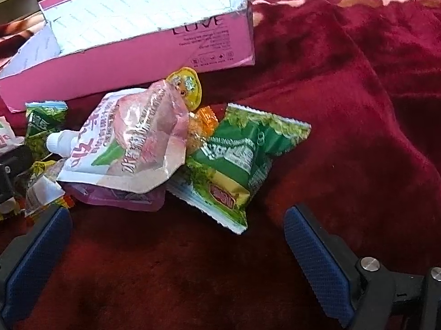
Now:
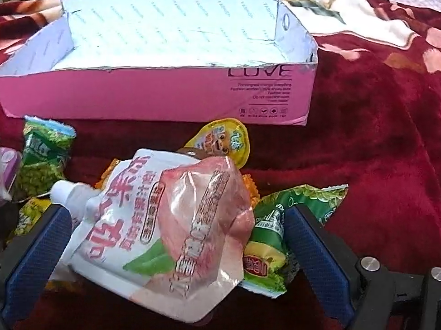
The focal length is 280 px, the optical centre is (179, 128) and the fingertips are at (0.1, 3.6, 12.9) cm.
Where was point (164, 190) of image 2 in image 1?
[118, 109]
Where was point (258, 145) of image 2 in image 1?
[212, 87]
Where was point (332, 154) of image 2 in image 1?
[279, 80]
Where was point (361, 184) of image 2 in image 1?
[298, 94]
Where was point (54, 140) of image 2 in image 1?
[51, 114]
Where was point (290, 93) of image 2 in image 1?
[229, 38]
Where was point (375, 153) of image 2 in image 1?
[317, 72]
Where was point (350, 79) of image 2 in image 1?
[294, 21]
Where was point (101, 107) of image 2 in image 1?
[83, 83]
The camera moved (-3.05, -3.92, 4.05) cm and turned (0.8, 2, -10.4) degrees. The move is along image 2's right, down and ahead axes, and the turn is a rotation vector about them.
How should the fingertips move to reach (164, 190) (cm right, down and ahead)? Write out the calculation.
Match in image 1: (118, 109)
Lens distortion: small
Without the rotation = (118, 109) rotated by (-0.8, -2, 10.4) degrees = (112, 101)
Shift in y = 101 - 190 = -89 px
Pixels from centre = 101 - 128 = -27 px
Depth = (focal length · move down - pixels from centre · move ahead) / shift = (280 · (-3.92) - (-27) · 4.05) / (-89) = (-1097.6 - (-109.35)) / (-89) = -988.25 / (-89) = 11.1 cm
Right of the camera = (x - centre x) · depth / focal length = (164 - 179) · 11.1 / 280 = -0.6 cm
Down from the camera = (y - centre y) · depth / focal length = (190 - 128) · 11.1 / 280 = 2.5 cm
From the fingertips = (right, down, depth) - fingertips = (-0.6, 2.5, 11.1) - (0.1, 3.6, 12.9) = (-0.7, -1.1, -1.8) cm
Between the fingers? maybe
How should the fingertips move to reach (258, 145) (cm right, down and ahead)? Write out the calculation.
Match in image 1: (212, 87)
Lens distortion: small
Without the rotation = (212, 87) rotated by (-0.8, -2, 10.4) degrees = (209, 97)
Shift in x = 209 - 258 = -49 px
Pixels from centre = 209 - 179 = 30 px
Depth = (focal length · move right - pixels from centre · move ahead) / shift = (280 · (-3.05) - 30 · 4.05) / (-49) = (-854 - 121.5) / (-49) = -975.5 / (-49) = 19.9 cm
Right of the camera ≈ 5.8 cm
Down from the camera ≈ 1.3 cm
From the fingertips = (right, down, depth) - fingertips = (5.8, 1.3, 19.9) - (0.1, 3.6, 12.9) = (5.7, -2.3, 7.0) cm
Between the fingers? no
